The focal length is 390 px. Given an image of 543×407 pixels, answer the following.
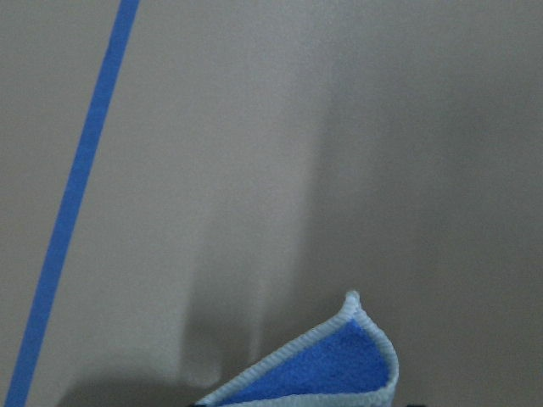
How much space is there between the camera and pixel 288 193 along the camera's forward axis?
0.627 ft

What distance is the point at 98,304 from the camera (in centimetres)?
19.0

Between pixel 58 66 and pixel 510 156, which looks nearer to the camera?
pixel 510 156

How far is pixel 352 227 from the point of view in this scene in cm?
18.7

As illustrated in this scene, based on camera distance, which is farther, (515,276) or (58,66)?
(58,66)

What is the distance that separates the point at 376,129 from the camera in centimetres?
19.2

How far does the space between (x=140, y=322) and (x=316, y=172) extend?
11.1 cm

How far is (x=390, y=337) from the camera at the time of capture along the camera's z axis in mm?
180

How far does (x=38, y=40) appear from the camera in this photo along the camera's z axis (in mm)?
210

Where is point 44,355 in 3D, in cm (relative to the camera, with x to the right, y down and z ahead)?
(-11.0, 7.4, 18.9)

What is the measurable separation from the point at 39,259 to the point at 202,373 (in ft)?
0.323

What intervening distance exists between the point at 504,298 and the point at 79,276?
0.661ft

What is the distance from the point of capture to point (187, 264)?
19.0 centimetres

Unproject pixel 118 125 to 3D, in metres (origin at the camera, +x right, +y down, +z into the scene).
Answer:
(-0.079, -0.039, 0.201)

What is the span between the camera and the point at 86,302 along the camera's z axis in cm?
19.1

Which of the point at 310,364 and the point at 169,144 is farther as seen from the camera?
the point at 169,144

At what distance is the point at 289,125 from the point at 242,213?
49 mm

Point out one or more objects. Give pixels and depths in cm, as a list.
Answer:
- towel [334, 365]: 17.6 cm
- brown table cover [254, 127]: 19.6 cm
